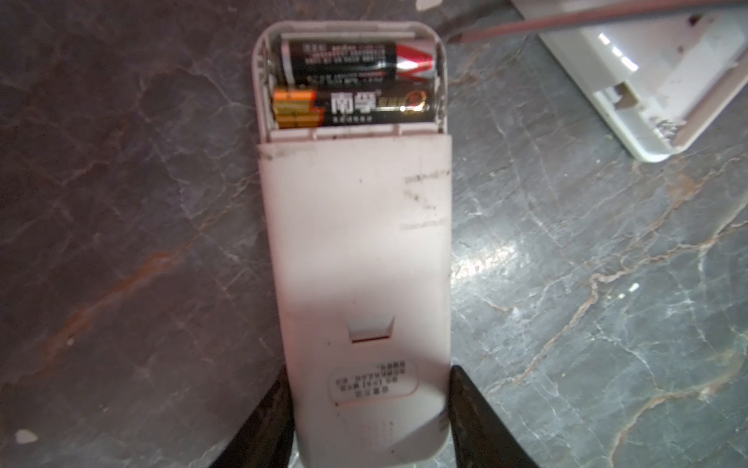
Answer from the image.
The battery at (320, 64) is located 9.6cm from the end effector's fingertips.
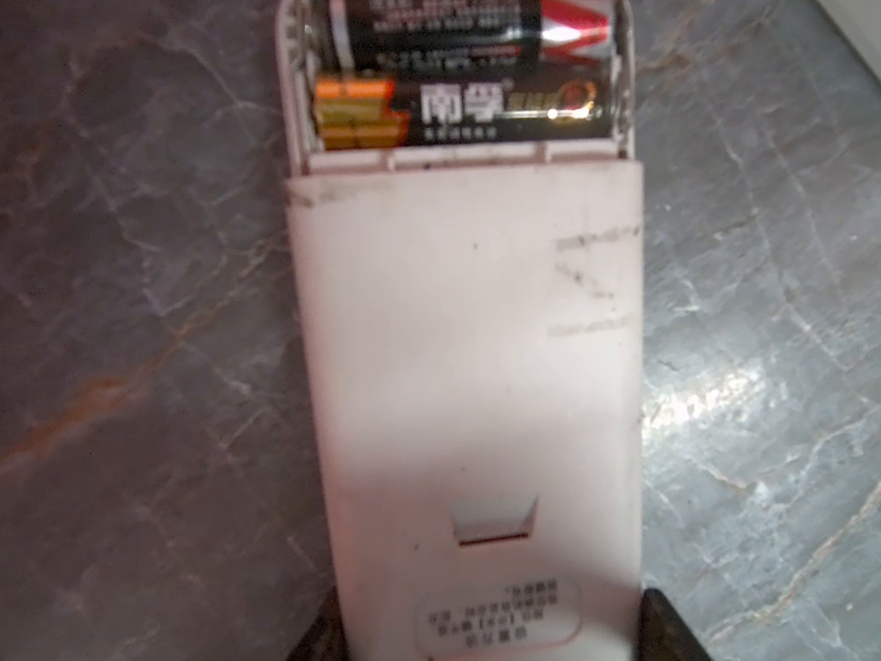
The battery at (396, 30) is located 9.6cm from the end effector's fingertips.
